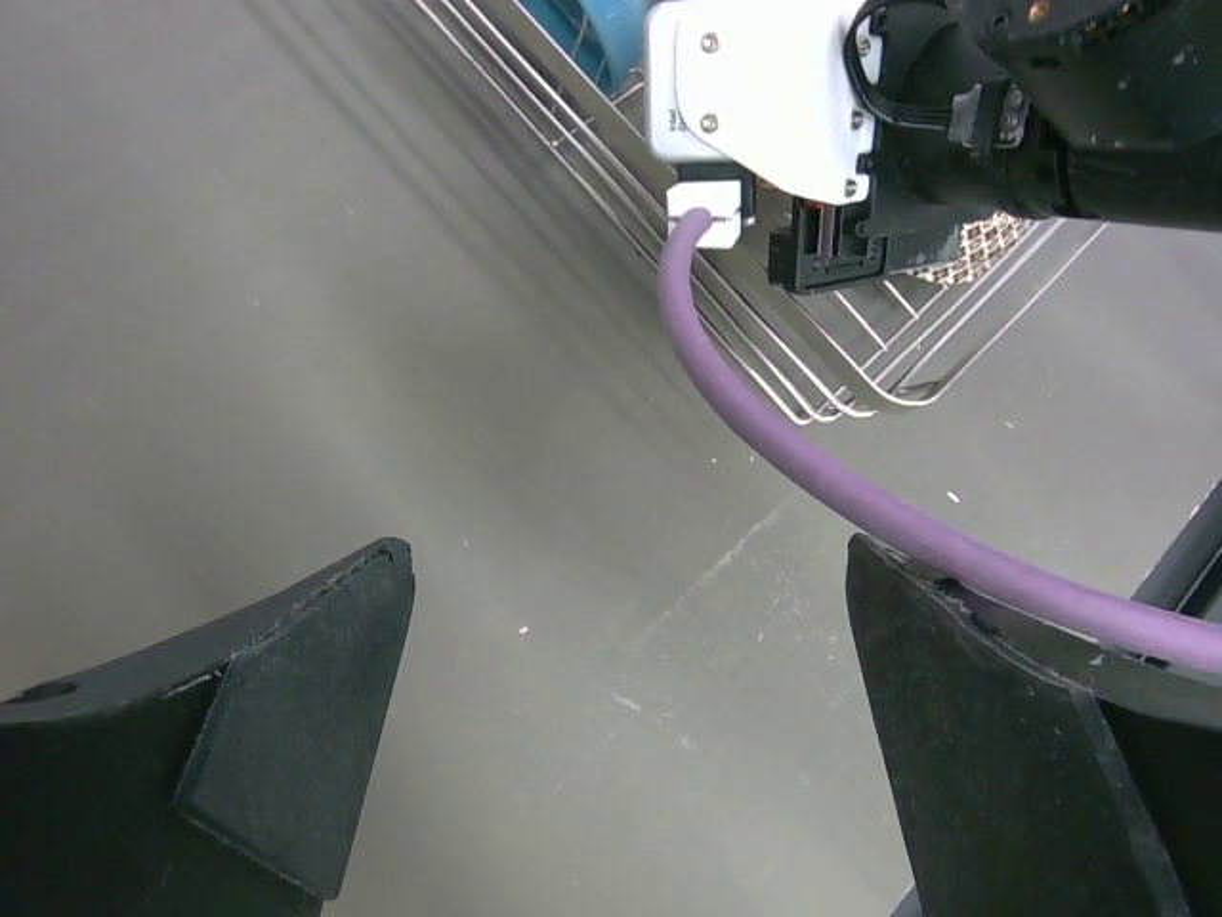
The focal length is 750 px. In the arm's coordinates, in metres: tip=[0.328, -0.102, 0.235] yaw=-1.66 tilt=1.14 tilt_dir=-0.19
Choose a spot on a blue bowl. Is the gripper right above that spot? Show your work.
Blue bowl: pixel (608, 48)
Spot straight below the gripper: (540, 615)
Offset right in the picture ≈ 0.017 m
Offset up in the picture ≈ 0.247 m
Picture right, in the arm's axes = (cos(yaw), sin(yaw)) = (cos(-1.66), sin(-1.66)) = (-0.089, -0.996)
Picture up, in the arm's axes = (-sin(yaw), cos(yaw)) = (0.996, -0.089)
Move = offset right * picture right + offset up * picture up = 0.017 * (-0.089, -0.996) + 0.247 * (0.996, -0.089) = (0.244, -0.039) m
Target = tip + move = (0.328, -0.102) + (0.244, -0.039) = (0.572, -0.141) m
Length of the move = sqrt(0.244^2 + (-0.039)^2) = 0.247 m
Lined up (within 0.02 m)? 0.247 >= 0.02, so no
